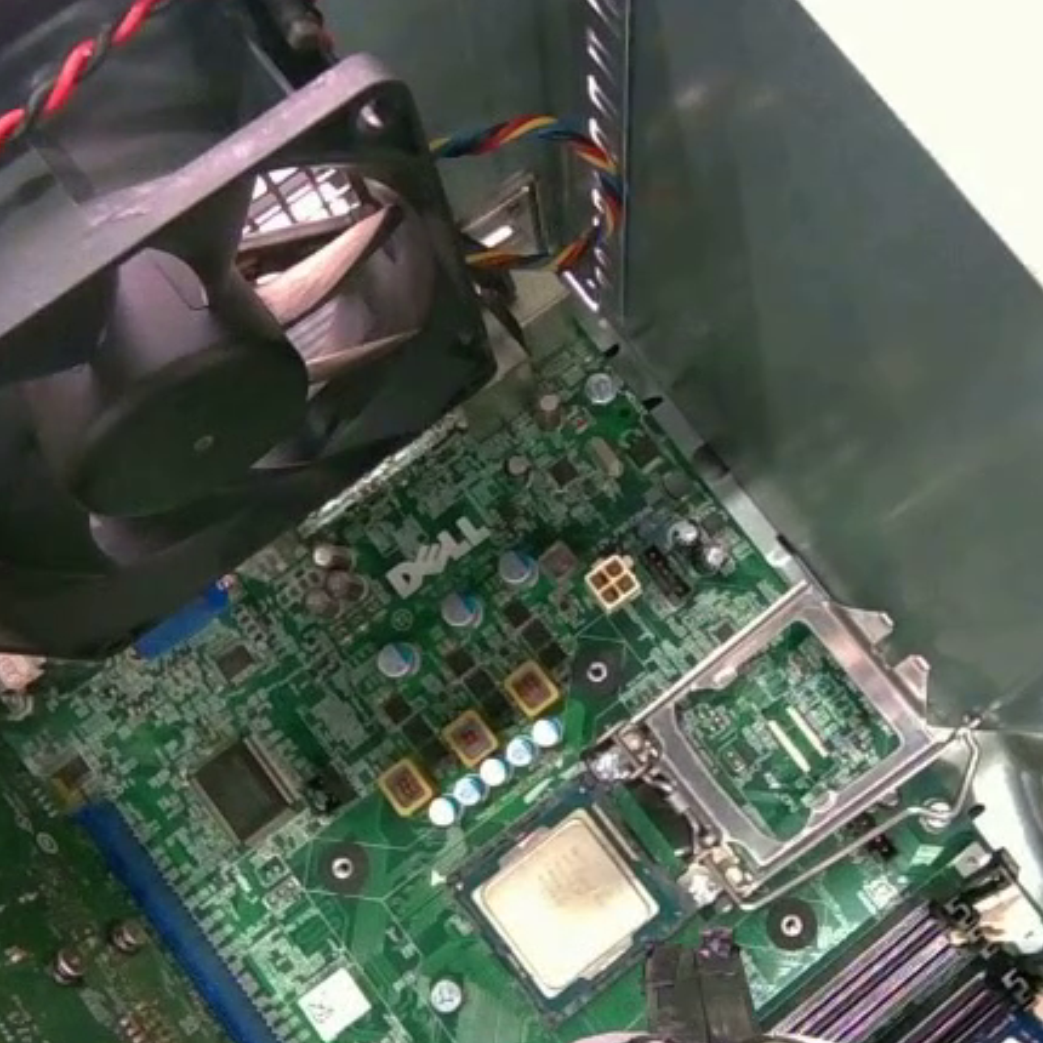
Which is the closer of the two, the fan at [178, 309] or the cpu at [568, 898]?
fan
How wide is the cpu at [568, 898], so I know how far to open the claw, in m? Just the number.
0.033
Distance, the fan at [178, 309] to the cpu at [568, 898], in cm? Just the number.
15.1
